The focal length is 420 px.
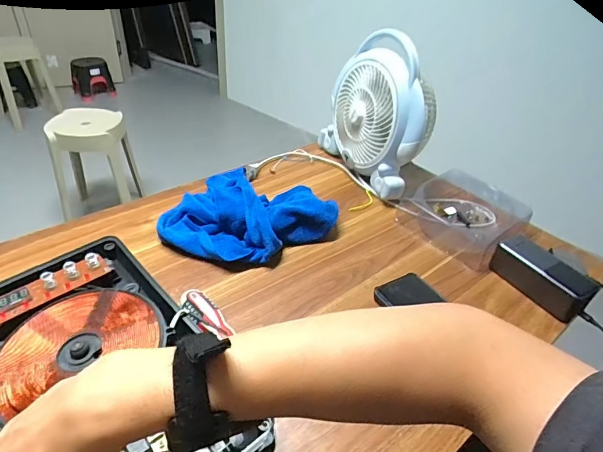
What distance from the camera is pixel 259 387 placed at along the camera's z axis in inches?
9.77

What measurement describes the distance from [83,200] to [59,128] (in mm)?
466

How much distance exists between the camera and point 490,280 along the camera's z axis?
596mm

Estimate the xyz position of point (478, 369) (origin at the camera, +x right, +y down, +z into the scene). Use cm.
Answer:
(10.4, 8.5, 24.6)

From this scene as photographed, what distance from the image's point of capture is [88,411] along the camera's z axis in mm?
241

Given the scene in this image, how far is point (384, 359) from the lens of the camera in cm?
24.6

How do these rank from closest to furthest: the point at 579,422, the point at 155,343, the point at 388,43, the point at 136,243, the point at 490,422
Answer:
the point at 579,422
the point at 490,422
the point at 155,343
the point at 136,243
the point at 388,43

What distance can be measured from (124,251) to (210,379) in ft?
1.12

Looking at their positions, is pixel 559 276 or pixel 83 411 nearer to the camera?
pixel 83 411

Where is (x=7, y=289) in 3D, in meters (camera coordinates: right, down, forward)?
(-0.325, 0.070, 0.461)

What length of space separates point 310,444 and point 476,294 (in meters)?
0.32

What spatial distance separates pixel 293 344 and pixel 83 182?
6.430 feet

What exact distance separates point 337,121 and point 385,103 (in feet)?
0.47

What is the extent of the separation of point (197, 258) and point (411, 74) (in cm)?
46.7

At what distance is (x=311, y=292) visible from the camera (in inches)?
22.95

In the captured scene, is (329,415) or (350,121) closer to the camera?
(329,415)

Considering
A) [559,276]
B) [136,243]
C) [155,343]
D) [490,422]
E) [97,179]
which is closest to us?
[490,422]

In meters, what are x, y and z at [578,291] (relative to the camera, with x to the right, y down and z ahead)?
(0.359, 0.085, 0.540)

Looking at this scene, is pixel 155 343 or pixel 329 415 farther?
pixel 155 343

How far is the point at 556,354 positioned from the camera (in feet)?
0.82

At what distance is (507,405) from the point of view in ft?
0.76

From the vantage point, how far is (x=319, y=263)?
0.63 meters

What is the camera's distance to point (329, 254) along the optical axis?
2.123 ft
